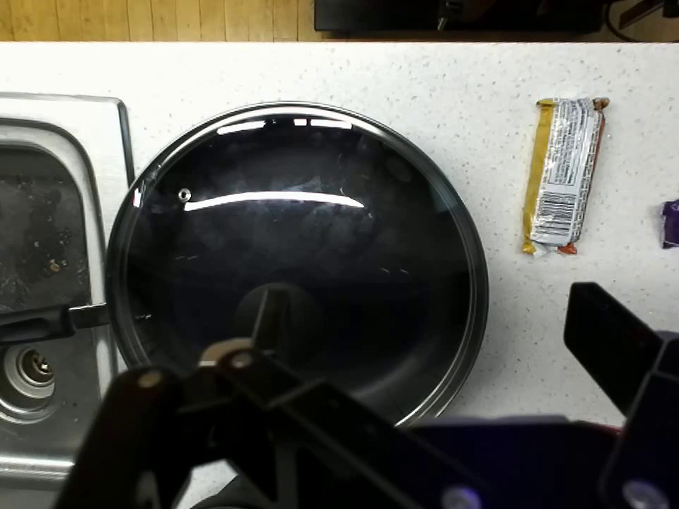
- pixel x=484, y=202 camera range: 413 mm.
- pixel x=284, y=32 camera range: 1255 mm.
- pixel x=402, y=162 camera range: 383 mm.
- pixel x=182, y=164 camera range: 374 mm.
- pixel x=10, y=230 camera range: 581 mm.
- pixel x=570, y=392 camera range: 445 mm.
